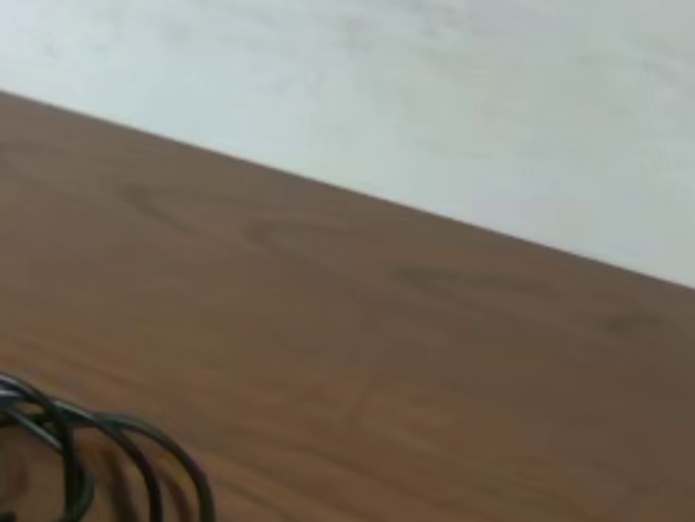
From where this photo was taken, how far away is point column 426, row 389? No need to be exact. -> Close to 17 inches.
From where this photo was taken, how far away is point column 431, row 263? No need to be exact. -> Close to 22 inches.
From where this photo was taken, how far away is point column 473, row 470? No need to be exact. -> Close to 15 inches.
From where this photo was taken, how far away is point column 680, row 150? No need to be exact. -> Close to 22 inches.
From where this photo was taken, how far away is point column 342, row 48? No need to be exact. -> Close to 24 inches.
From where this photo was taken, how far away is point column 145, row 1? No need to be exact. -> Close to 26 inches.
